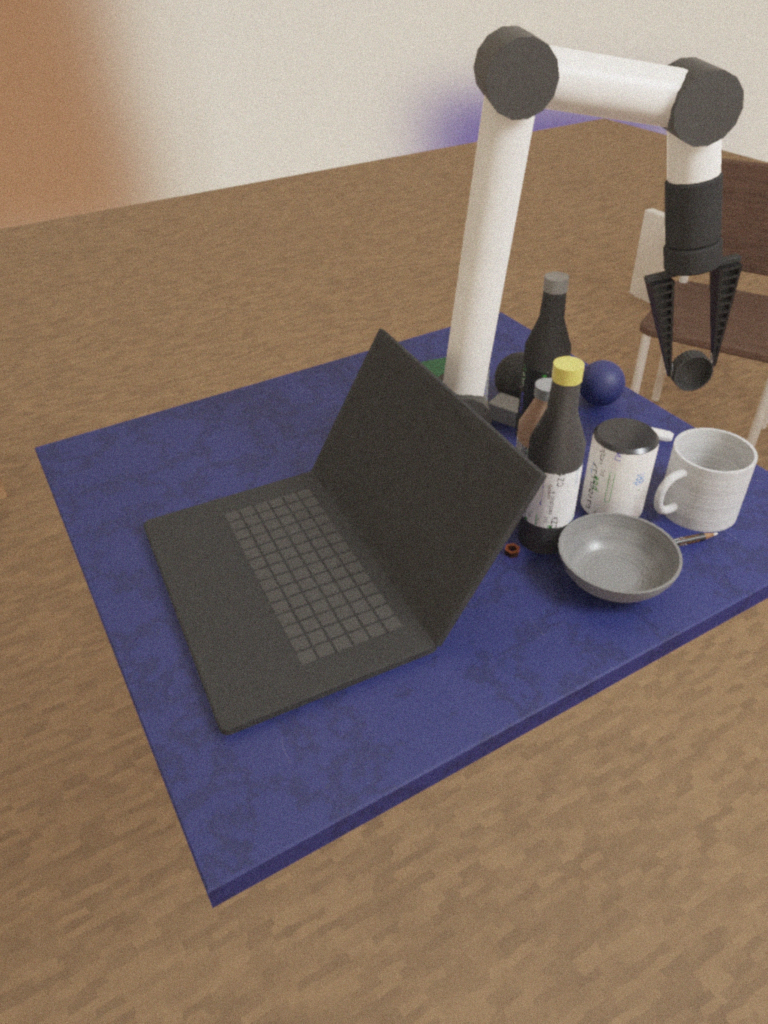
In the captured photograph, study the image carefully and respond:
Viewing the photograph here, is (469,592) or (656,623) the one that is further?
(656,623)

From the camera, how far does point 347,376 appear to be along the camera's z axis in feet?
3.968

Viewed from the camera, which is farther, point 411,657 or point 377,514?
point 377,514

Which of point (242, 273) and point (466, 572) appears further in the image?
point (242, 273)

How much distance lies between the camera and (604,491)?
34.92 inches

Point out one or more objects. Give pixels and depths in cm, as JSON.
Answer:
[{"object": "bottle", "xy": [556, 459], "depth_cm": 79.1}, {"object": "mug", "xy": [704, 488], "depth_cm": 86.4}]

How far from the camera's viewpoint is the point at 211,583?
2.739ft

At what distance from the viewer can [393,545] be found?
2.738ft

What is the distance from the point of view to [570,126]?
6.107 metres

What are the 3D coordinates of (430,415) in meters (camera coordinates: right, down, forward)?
(0.050, -0.104, 0.816)

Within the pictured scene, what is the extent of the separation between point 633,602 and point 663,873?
949 mm

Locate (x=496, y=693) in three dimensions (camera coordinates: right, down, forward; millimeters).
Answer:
(108, 175, 726)

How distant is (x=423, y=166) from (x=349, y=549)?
16.750 ft

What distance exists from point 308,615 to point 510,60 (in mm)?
555

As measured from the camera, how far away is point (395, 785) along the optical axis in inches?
25.75

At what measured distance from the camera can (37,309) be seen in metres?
3.606

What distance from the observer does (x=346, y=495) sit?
0.921 meters

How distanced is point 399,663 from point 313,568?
162mm
